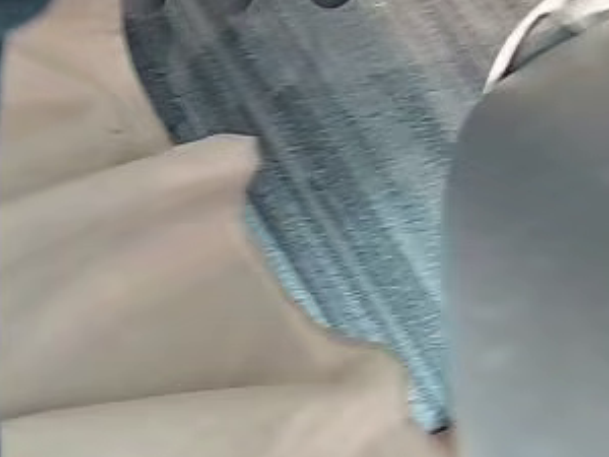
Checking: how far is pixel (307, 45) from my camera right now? Somewhere near 70.6 cm.
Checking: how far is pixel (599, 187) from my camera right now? Somewhere near 20.1 cm.
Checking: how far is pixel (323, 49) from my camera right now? Somewhere near 70.1 cm.
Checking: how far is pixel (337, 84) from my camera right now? Somewhere near 70.3 cm.
